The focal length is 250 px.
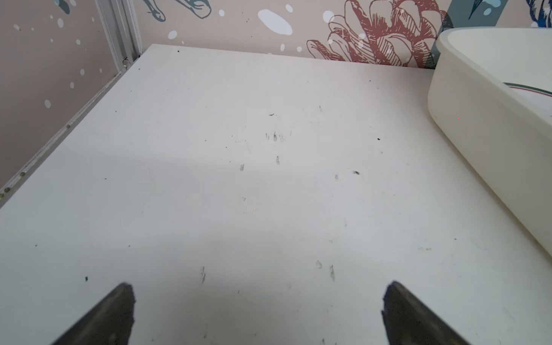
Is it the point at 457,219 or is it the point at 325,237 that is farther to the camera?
the point at 457,219

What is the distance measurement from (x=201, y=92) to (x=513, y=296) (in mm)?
367

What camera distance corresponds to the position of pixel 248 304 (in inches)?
7.21

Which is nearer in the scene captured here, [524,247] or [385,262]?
[385,262]

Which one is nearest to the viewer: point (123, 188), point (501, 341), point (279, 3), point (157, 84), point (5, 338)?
point (5, 338)

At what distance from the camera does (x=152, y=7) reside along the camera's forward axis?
1.337ft

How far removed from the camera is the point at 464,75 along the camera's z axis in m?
0.268

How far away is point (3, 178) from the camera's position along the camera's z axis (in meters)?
0.268

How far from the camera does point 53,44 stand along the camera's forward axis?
0.306 metres

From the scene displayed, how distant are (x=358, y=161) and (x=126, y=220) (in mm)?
234

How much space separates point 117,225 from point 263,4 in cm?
38.2

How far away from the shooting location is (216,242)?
0.687 feet

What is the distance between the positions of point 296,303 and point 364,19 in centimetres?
42.7

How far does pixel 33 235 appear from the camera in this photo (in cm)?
19.6

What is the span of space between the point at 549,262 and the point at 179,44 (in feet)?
1.786

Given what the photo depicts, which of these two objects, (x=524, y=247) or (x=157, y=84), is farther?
(x=157, y=84)

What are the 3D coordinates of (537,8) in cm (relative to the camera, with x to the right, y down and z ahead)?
(41.2, -24.4, 41.6)

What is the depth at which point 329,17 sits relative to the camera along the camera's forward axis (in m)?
0.423

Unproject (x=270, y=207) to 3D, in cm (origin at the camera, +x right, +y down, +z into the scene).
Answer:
(-0.6, 2.9, 23.7)

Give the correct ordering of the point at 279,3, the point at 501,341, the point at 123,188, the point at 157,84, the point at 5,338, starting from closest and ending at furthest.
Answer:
1. the point at 5,338
2. the point at 501,341
3. the point at 123,188
4. the point at 157,84
5. the point at 279,3

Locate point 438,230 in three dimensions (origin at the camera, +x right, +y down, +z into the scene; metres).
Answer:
(0.142, 0.047, 0.242)

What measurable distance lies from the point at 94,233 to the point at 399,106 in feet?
1.257

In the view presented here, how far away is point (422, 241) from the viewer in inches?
9.18
